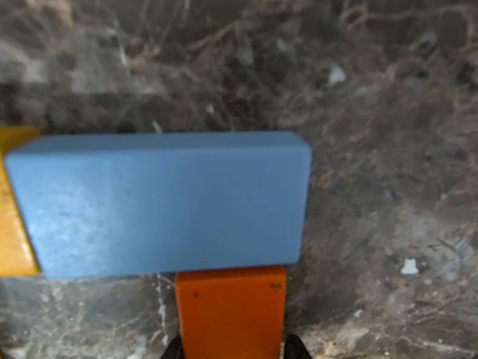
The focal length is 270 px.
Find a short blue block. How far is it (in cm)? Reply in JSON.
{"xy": [132, 203], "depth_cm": 5.7}
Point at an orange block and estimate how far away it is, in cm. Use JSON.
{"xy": [230, 301], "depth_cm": 7.3}
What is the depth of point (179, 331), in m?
0.09
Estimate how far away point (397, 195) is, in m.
0.08
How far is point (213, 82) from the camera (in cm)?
6.2
